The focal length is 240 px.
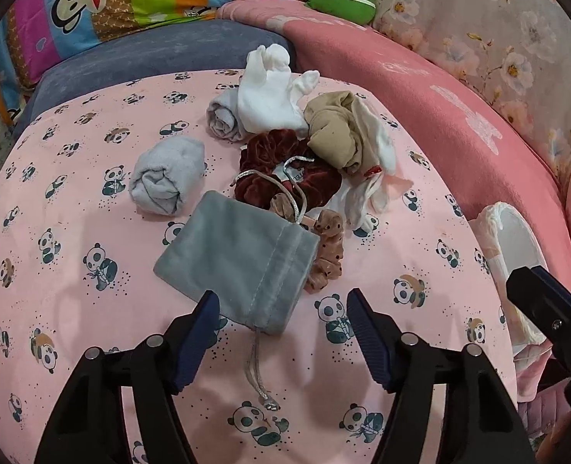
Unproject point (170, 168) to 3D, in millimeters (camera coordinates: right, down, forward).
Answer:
(-74, -41, 136)

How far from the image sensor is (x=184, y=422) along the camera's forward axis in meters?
0.099

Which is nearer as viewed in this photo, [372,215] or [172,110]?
[372,215]

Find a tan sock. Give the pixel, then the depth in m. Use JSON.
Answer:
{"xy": [333, 133], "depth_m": 0.154}

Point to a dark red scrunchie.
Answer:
(279, 172)

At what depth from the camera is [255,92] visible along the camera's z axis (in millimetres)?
173

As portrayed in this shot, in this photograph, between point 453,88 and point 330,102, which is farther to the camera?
point 453,88

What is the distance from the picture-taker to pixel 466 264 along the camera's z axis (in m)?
0.202

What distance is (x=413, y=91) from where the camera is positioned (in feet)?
1.194

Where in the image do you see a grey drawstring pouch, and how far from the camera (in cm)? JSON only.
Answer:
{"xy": [240, 260], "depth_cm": 14.1}

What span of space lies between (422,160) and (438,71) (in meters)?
0.716

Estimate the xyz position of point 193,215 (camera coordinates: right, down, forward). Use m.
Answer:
(-0.065, -0.012, 0.160)

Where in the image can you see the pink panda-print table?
(67, 218)

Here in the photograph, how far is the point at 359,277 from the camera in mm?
171

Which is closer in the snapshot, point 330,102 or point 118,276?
point 118,276

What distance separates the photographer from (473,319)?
0.556ft

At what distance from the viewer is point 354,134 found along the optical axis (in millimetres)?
158

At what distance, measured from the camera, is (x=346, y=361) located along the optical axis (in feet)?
0.452

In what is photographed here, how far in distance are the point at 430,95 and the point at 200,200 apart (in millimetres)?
474

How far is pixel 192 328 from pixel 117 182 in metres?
0.166

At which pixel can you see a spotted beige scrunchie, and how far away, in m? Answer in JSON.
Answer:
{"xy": [327, 257], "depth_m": 0.160}

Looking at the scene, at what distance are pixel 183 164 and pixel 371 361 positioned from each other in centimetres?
15.5
